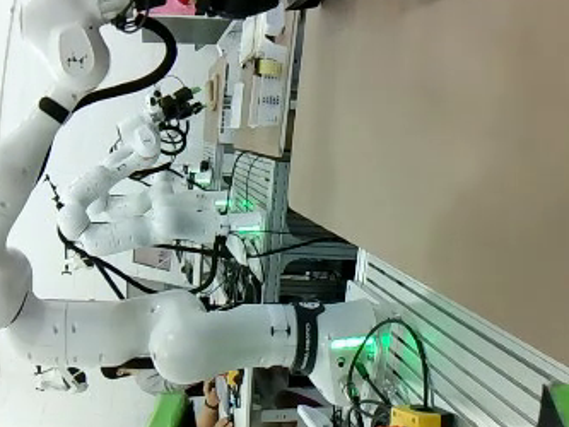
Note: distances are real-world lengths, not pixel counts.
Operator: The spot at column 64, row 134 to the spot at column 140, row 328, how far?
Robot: 4.30 m
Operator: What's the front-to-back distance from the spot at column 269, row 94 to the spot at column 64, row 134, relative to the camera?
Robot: 2.76 m
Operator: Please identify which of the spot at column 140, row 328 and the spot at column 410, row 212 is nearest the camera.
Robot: The spot at column 410, row 212
